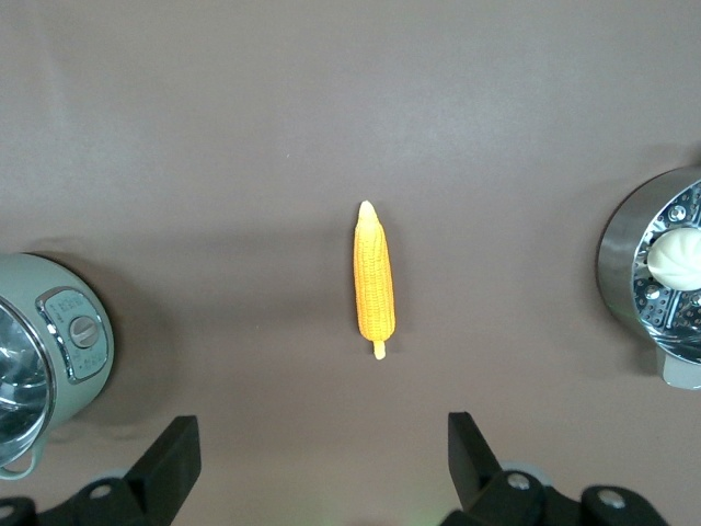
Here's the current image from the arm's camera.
* **Euclidean distance to the corn from fingertips:** 38.2 centimeters
